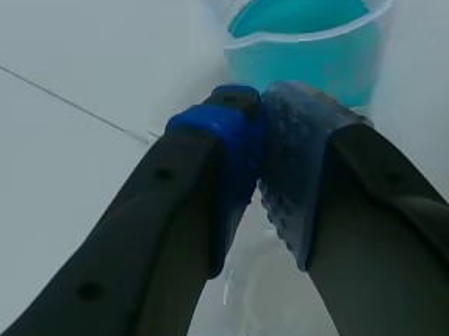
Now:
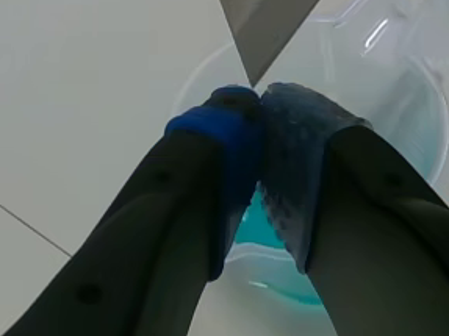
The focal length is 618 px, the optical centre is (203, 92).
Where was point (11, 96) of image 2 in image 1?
out of view
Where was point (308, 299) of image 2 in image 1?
hidden
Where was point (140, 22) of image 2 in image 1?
out of view
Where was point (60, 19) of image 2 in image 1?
out of view
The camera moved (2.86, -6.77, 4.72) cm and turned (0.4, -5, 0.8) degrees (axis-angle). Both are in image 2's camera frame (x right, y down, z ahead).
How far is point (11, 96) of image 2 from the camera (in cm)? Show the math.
Match in image 1: out of view, so can't triangulate
Depth ≈ 36.2 cm
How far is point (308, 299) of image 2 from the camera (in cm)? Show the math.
Match in image 1: hidden, so can't triangulate
Depth ≈ 24.8 cm
